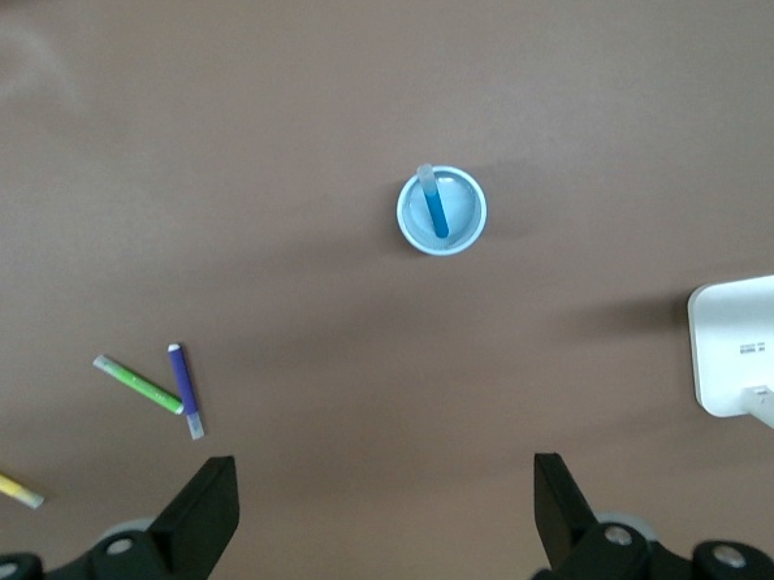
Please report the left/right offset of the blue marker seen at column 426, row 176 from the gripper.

2.1 centimetres right

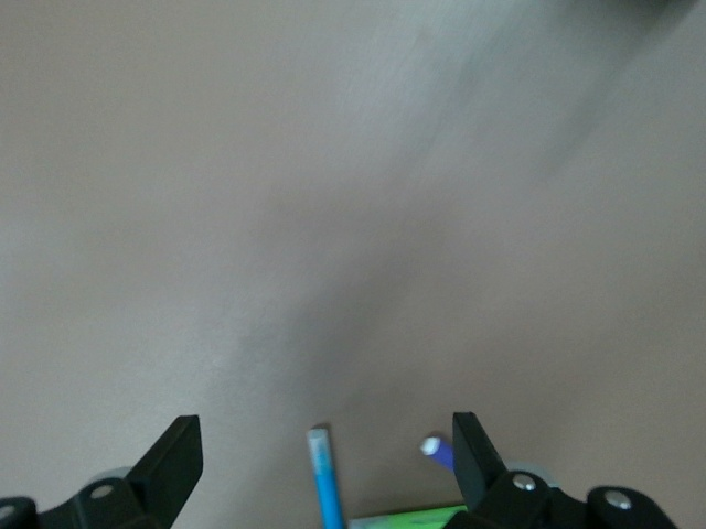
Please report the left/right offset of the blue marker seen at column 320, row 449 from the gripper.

1.6 centimetres left

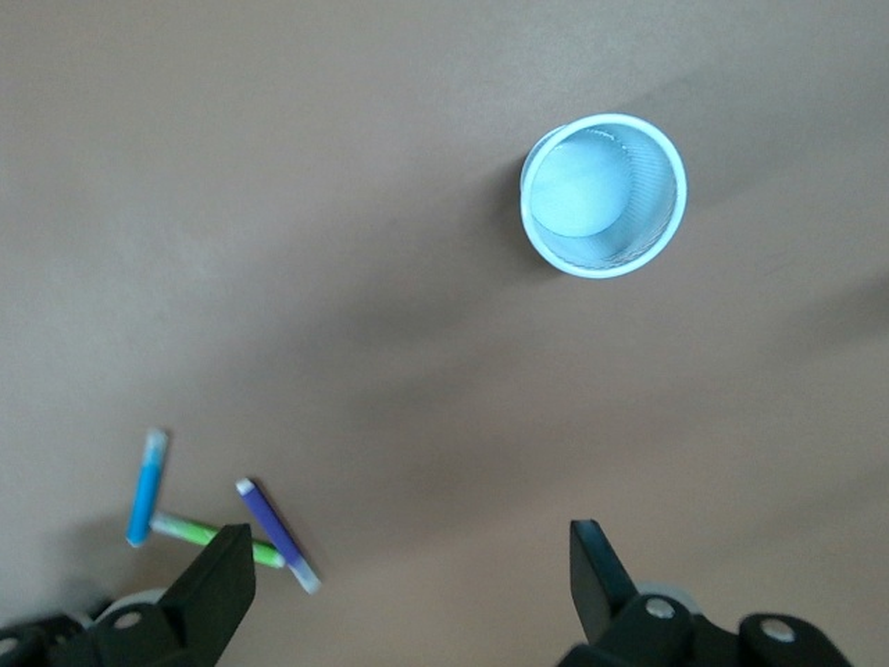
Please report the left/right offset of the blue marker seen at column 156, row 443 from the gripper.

25.6 centimetres left

